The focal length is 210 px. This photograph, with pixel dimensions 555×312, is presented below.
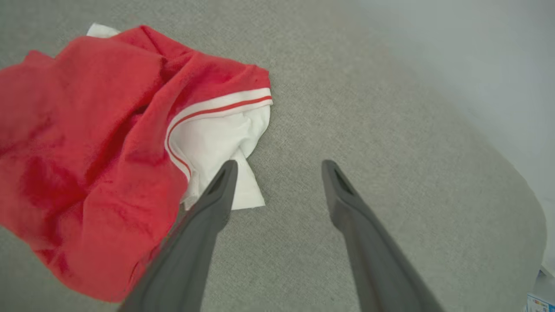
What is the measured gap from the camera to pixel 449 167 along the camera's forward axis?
0.830 feet

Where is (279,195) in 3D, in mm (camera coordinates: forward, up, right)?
(205, -40, 2)

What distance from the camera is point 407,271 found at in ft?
0.185

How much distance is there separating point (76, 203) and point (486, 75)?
1.878 feet

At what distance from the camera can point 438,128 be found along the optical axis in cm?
25.9

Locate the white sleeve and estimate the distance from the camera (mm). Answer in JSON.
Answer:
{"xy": [221, 138], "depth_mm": 186}

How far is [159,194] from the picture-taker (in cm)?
14.5

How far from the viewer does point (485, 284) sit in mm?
245

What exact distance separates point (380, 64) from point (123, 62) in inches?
10.33

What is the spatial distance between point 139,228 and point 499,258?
40.8cm

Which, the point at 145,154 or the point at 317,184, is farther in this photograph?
the point at 317,184

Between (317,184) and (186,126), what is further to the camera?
(317,184)

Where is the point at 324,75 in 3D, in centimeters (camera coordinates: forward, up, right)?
(23.5, 8.8, 5.3)

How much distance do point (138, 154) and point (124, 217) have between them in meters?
0.043

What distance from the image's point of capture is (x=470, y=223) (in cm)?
24.8

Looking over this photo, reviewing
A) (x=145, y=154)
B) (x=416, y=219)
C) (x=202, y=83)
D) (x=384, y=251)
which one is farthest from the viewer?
(x=416, y=219)

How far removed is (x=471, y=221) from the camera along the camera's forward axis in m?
0.249

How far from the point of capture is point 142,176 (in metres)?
0.140
